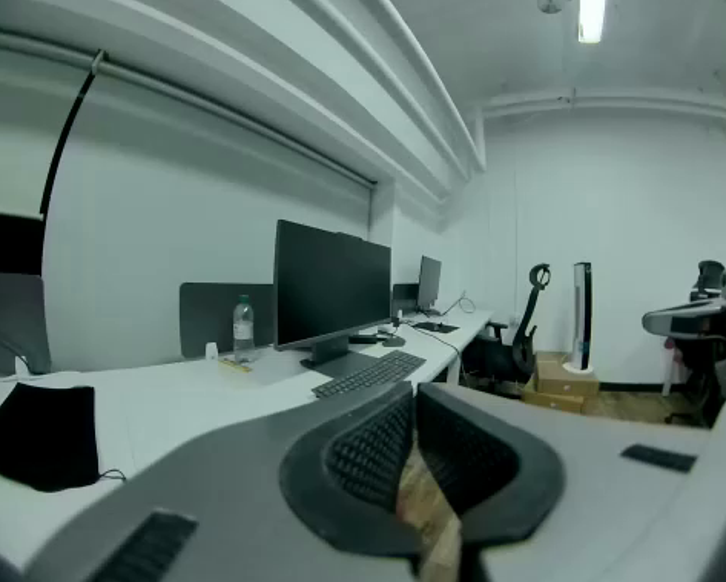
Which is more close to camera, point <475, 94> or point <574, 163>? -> point <574, 163>
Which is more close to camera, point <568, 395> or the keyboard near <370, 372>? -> the keyboard near <370, 372>
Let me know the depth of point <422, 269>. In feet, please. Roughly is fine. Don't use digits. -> five feet
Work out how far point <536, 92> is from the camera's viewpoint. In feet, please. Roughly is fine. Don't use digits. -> four feet
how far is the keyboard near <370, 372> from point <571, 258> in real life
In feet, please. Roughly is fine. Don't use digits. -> seven feet
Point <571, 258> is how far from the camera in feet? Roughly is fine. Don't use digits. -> five feet
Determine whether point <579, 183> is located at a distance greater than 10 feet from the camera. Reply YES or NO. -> NO
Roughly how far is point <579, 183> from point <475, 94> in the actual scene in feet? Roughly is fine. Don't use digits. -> five feet
